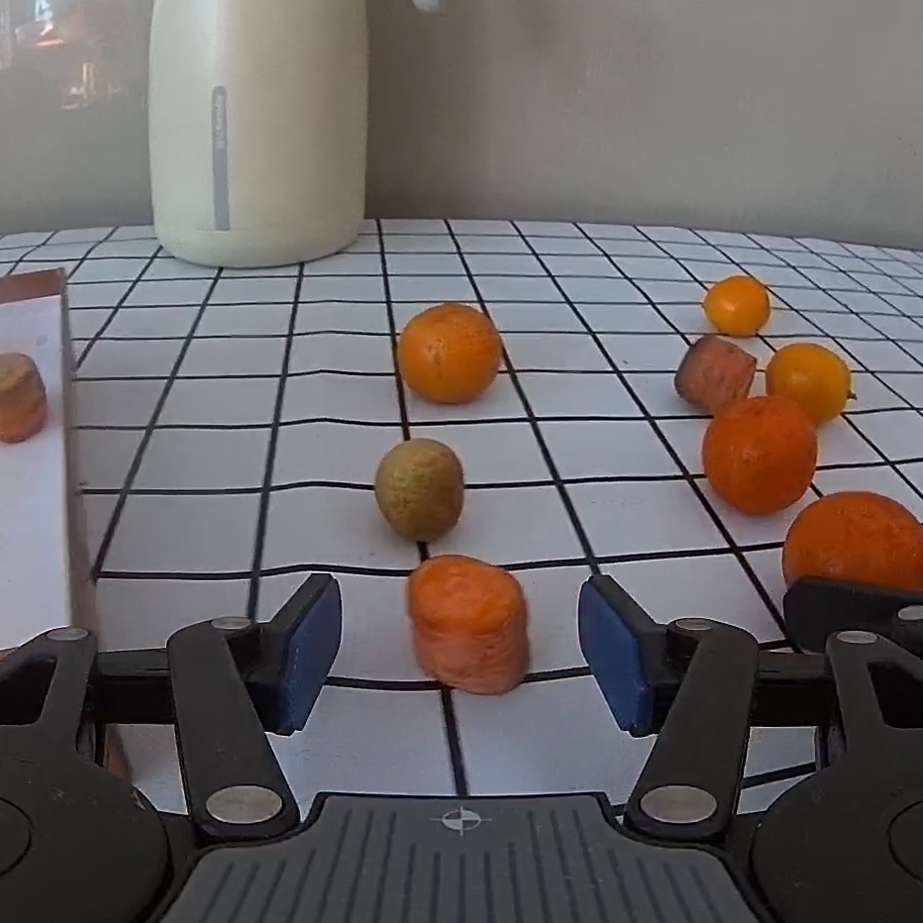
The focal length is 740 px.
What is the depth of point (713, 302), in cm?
35.5
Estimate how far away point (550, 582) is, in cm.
19.9
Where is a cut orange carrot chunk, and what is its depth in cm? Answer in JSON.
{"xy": [470, 623], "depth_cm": 15.2}
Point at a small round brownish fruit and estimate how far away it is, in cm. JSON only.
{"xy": [418, 490], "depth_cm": 20.1}
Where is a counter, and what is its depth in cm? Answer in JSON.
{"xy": [909, 284], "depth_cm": 48.4}
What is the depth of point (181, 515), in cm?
21.3
